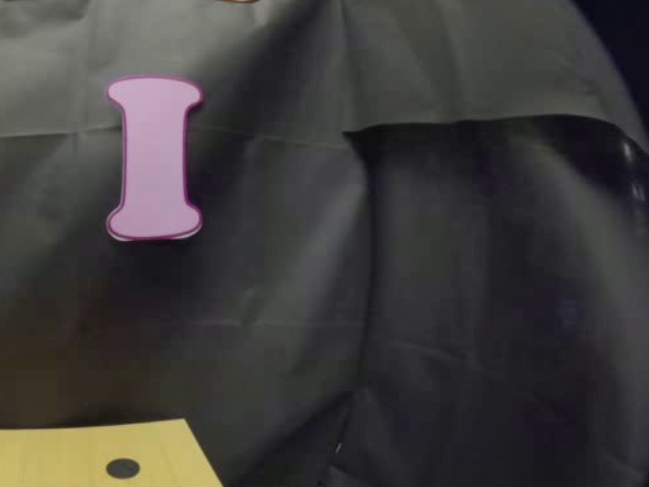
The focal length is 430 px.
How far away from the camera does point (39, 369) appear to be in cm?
59.4

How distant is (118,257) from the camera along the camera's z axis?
67.4 cm

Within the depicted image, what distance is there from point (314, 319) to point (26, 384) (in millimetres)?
598

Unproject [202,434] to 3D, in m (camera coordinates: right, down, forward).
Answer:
(-0.236, 0.441, 0.764)

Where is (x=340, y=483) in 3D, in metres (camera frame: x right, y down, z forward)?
(0.078, 0.631, 0.877)

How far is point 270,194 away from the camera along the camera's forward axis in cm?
83.3

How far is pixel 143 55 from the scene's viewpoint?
697 millimetres

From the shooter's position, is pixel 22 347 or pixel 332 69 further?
pixel 332 69

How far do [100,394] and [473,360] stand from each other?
0.702 metres

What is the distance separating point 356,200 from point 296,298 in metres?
0.276

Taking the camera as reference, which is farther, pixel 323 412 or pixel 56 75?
pixel 323 412

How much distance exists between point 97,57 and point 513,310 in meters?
0.883

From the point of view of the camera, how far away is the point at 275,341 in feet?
2.759

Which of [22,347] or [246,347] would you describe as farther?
[246,347]

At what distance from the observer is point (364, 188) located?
0.941 m

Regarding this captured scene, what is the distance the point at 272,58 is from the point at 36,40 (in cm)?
46.8

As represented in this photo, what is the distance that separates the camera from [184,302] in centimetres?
74.0

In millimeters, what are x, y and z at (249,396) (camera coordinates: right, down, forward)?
(-146, 356, 816)

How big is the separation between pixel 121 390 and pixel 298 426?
0.420 metres

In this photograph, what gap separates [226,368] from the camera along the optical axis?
2.581 ft

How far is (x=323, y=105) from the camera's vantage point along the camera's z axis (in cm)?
90.6
